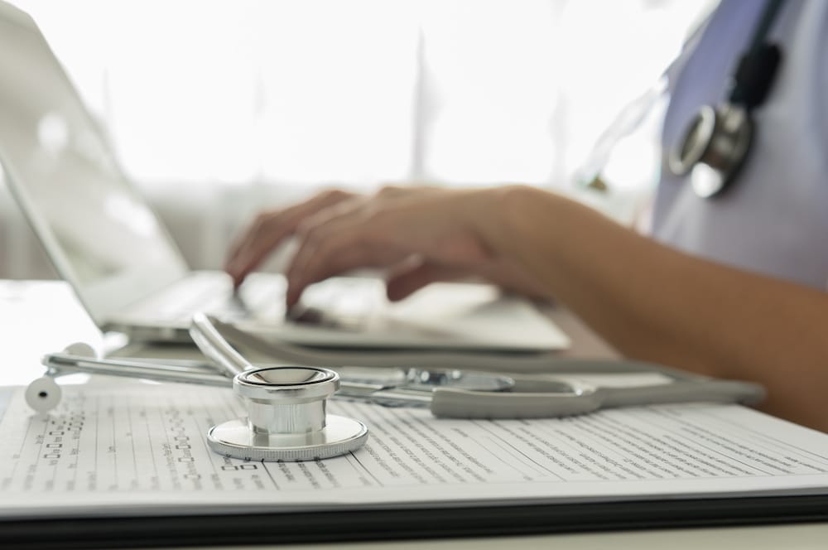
Guess how far the stethoscope chest piece at x=286, y=418 is from the lens. Approximately 0.358 metres
Along the optical axis, what's the offset from the stethoscope at x=433, y=388 to pixel x=648, y=339? Approximately 0.107 metres
What is the distance between the camera and pixel x=492, y=402? Approximately 0.392 metres
